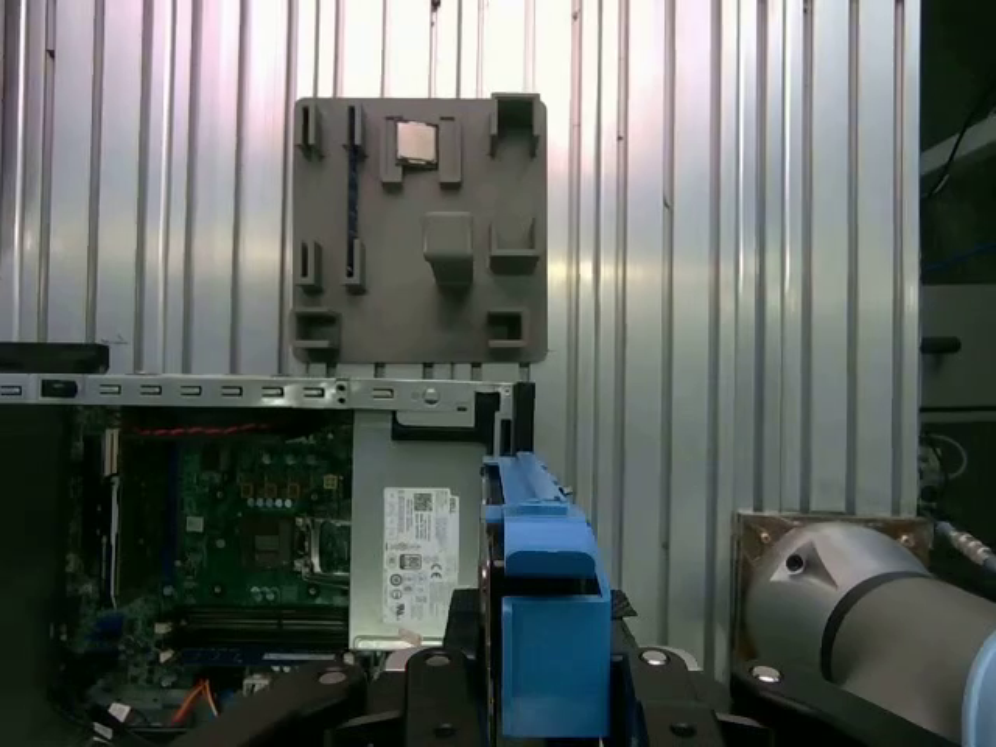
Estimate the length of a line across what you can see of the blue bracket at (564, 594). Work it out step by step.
Actual size ≈ 2.1 cm
Opposite edges: (502, 600), (609, 591)
Size in pixels = √((609 - 502)² + (600 - 591)²) = 107 px
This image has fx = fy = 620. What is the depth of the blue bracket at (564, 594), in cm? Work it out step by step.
Distance from the camera = focal length · actual size / size in pixels = 620 · 2.1 / 107 = 12.2 cm
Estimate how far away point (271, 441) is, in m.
0.489
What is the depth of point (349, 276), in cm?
48.7
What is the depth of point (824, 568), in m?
0.456
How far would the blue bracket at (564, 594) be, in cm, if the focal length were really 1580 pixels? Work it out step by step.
Distance from the camera = focal length · actual size / size in pixels = 1580 · 2.1 / 107 = 31.0 cm
